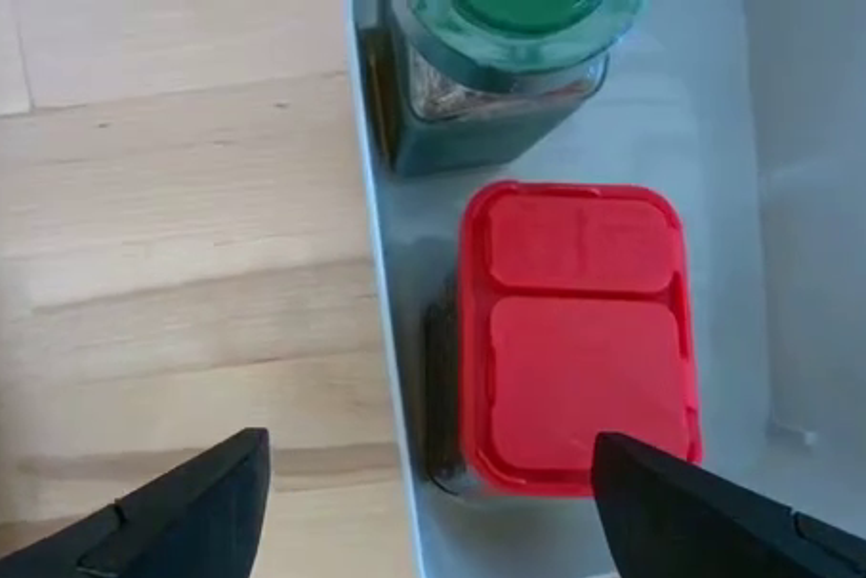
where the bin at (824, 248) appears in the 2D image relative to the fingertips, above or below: Above.
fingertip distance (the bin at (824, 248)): 15 centimetres.
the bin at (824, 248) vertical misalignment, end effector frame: Up: 2 centimetres.
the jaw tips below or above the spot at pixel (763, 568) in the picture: Above.
